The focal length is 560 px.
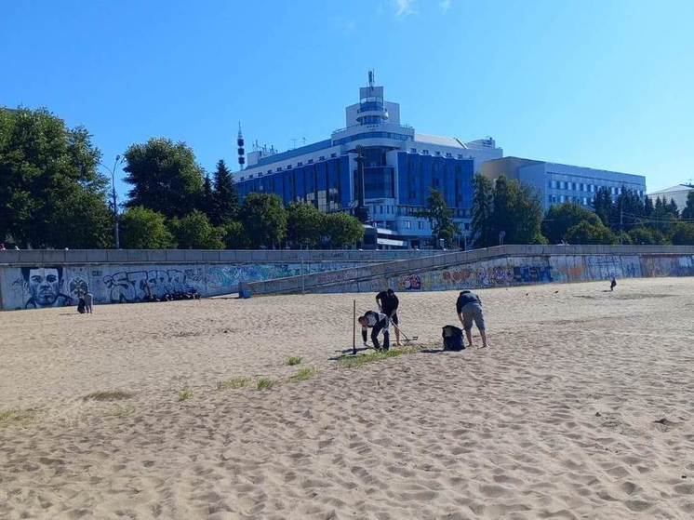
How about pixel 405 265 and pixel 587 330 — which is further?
pixel 405 265

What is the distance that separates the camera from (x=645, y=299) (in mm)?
31375

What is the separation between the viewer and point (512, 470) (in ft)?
18.2

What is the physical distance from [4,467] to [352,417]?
14.4ft

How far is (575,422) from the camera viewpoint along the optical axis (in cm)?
698

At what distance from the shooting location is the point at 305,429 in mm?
7562

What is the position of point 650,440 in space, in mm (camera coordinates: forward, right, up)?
(6164, 3353, -1992)

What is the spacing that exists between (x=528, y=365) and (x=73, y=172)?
1791 inches

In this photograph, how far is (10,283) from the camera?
32.9m

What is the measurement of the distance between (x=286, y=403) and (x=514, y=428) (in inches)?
149

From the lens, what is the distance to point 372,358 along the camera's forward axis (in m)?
13.1

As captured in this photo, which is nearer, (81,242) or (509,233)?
(81,242)

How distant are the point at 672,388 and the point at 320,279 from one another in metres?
32.3

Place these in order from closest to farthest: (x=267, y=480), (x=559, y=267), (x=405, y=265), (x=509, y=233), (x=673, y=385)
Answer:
(x=267, y=480) → (x=673, y=385) → (x=405, y=265) → (x=559, y=267) → (x=509, y=233)

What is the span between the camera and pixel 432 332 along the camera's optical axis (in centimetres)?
1886

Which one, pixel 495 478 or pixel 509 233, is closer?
pixel 495 478

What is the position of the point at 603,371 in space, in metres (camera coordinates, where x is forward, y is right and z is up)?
(10.10, 4.64, -2.02)

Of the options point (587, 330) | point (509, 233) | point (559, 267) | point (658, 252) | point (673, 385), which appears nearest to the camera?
point (673, 385)

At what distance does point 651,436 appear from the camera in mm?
6289

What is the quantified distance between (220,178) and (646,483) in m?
60.4

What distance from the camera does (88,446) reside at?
738 cm

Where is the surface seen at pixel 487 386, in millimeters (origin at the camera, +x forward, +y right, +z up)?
(9336, 2341, -2115)

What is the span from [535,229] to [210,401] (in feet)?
240
